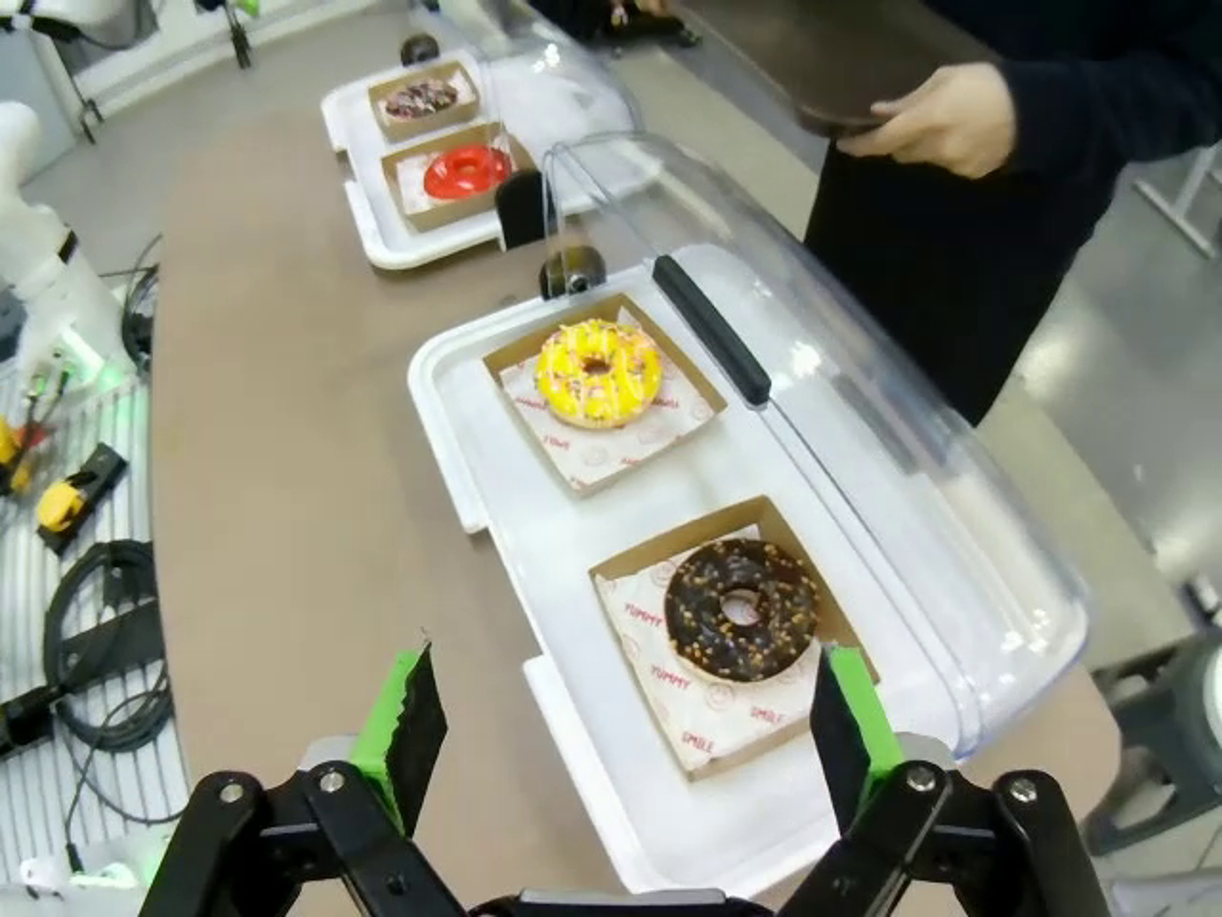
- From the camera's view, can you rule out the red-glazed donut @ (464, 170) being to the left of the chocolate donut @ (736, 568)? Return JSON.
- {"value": "no"}
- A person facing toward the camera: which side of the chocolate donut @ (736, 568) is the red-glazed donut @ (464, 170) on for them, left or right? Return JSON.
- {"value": "right"}
